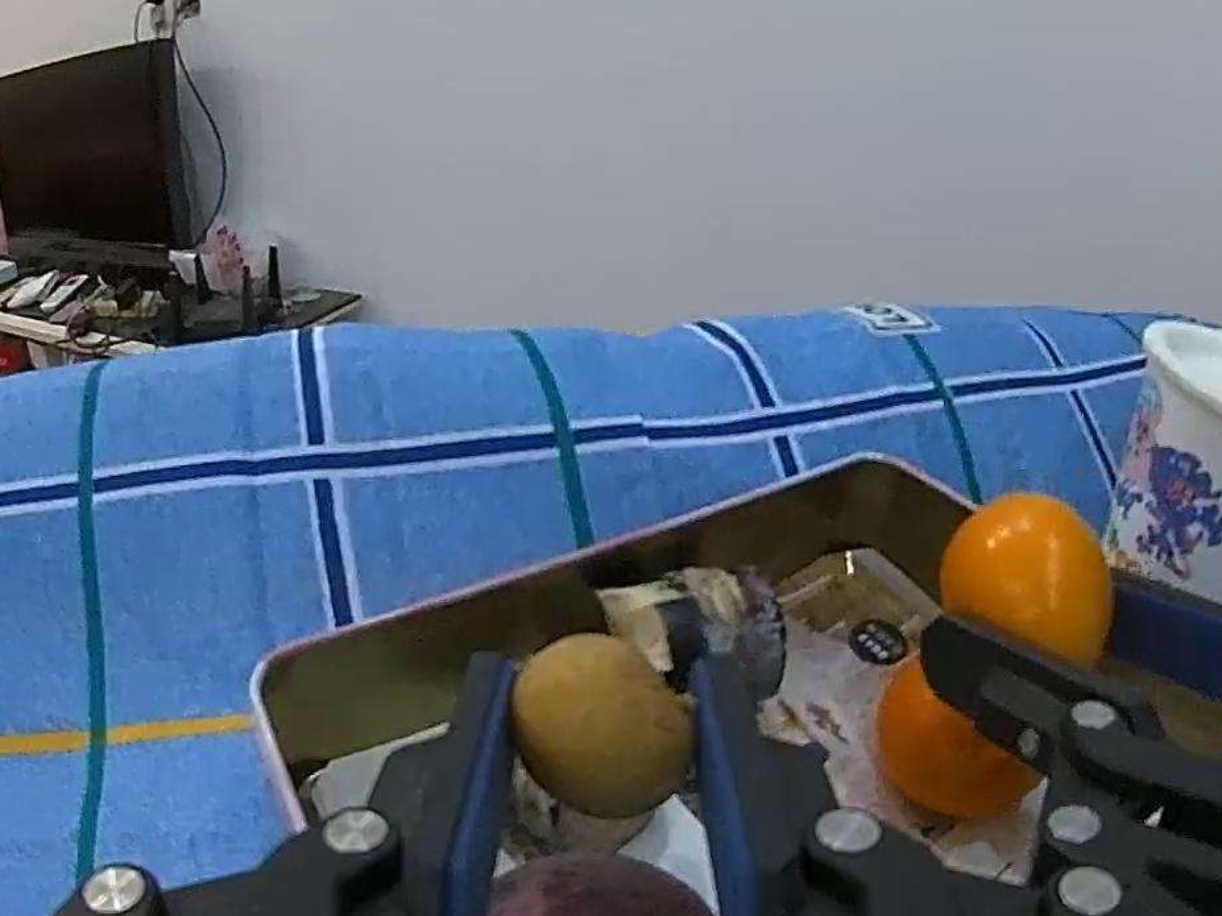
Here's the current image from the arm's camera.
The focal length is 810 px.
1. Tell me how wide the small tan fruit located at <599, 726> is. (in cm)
2.8 centimetres.
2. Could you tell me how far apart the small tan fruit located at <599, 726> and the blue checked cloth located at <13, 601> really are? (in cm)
20.5 centimetres.
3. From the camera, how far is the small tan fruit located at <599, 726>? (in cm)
10.5 centimetres.
